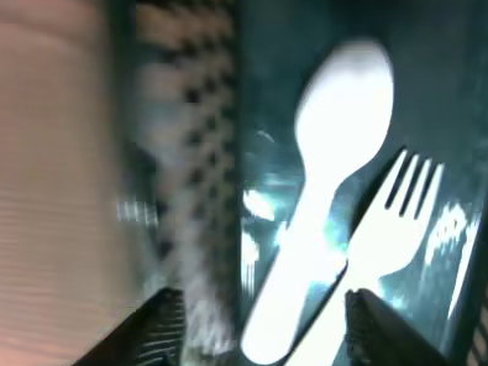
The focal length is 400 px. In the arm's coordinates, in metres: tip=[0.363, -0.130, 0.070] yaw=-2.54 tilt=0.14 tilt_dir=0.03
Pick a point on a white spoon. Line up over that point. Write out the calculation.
White spoon: pixel (335, 156)
Spot straight below the gripper: (279, 175)
Offset right in the image ~ 0.023 m
Offset up in the image ~ 0.011 m
Image right, in the arm's axes = (cos(yaw), sin(yaw)) = (cos(-2.54), sin(-2.54)) = (-0.824, -0.566)
Image up, in the arm's axes = (-sin(yaw), cos(yaw)) = (0.566, -0.824)
Move = offset right * image right + offset up * image up = 0.023 * (-0.824, -0.566) + 0.011 * (0.566, -0.824) = (-0.013, -0.022) m
Goal = tip + move = (0.363, -0.130) + (-0.013, -0.022) = (0.350, -0.152) m
Length of the move = sqrt((-0.013)**2 + (-0.022)**2) = 0.026 m
Lined up already (within 0.02 m)? 0.026 >= 0.02, so no
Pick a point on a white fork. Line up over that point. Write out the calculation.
White fork: pixel (392, 223)
Spot straight below the gripper: (279, 175)
Offset right in the image ~ 0.049 m
Offset up in the image ~ -0.018 m
Image right, in the arm's axes = (cos(yaw), sin(yaw)) = (cos(-2.54), sin(-2.54)) = (-0.824, -0.566)
Image up, in the arm's axes = (-sin(yaw), cos(yaw)) = (0.566, -0.824)
Move = offset right * image right + offset up * image up = 0.049 * (-0.824, -0.566) + (-0.018) * (0.566, -0.824) = (-0.051, -0.013) m
Goal = tip + move = (0.363, -0.130) + (-0.051, -0.013) = (0.312, -0.143) m
Length of the move = sqrt((-0.051)**2 + (-0.013)**2) = 0.053 m
Lined up already (within 0.02 m)? 0.053 >= 0.02, so no
